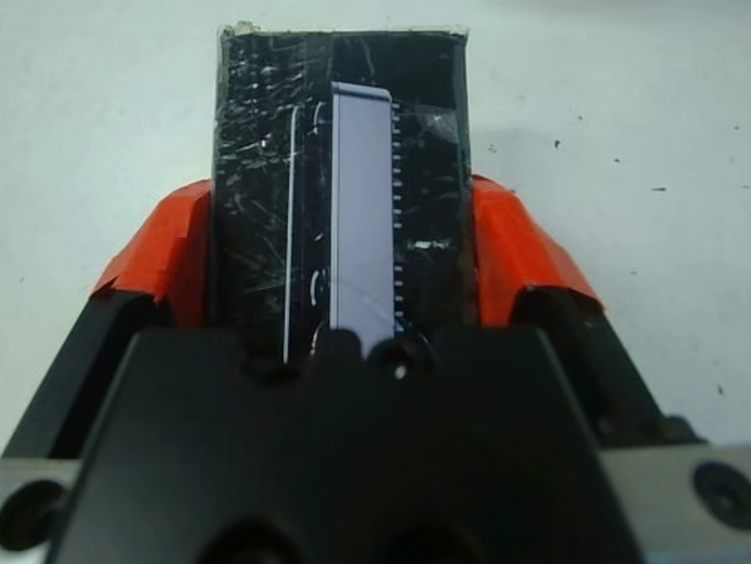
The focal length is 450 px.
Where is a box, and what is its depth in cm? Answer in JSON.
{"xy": [342, 177], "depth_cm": 10.0}
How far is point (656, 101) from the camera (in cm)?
13.3
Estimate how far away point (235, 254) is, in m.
0.099
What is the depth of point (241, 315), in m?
0.095
